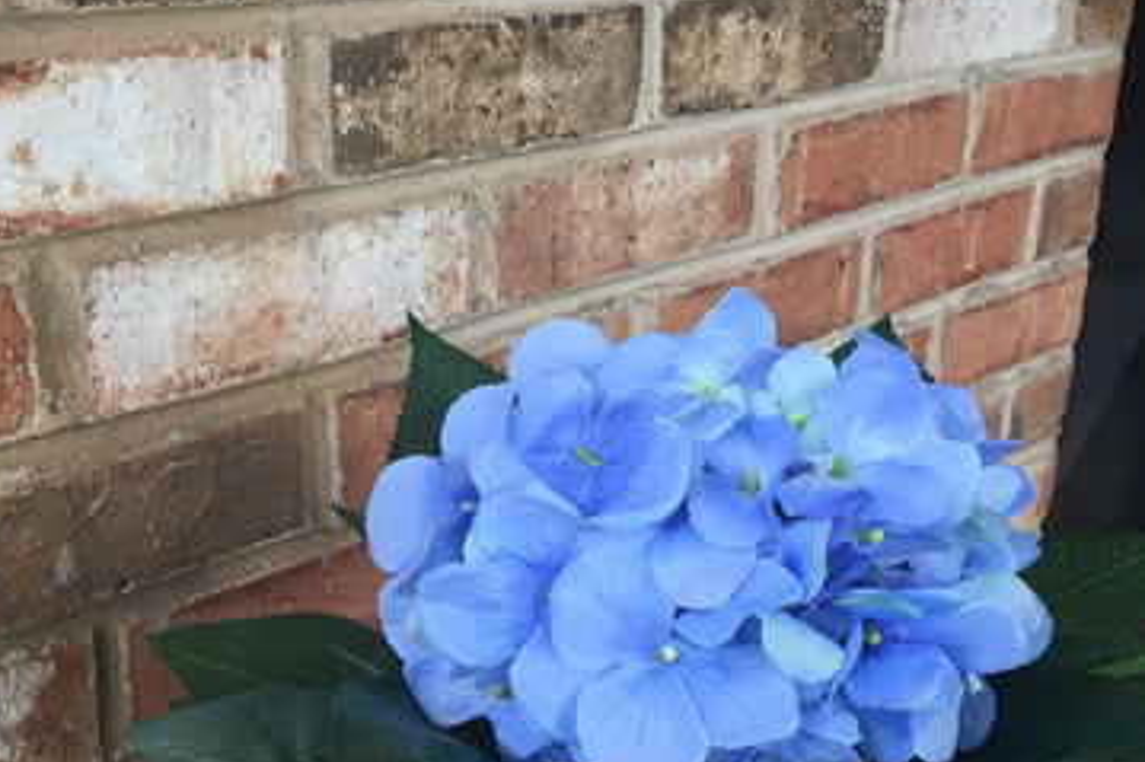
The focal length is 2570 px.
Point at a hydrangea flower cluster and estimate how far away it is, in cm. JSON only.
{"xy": [706, 556], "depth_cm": 71.6}
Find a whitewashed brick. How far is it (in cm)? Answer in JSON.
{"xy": [17, 148], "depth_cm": 83.4}
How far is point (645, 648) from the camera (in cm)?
72.5
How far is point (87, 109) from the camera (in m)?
0.85
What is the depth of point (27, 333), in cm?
86.1
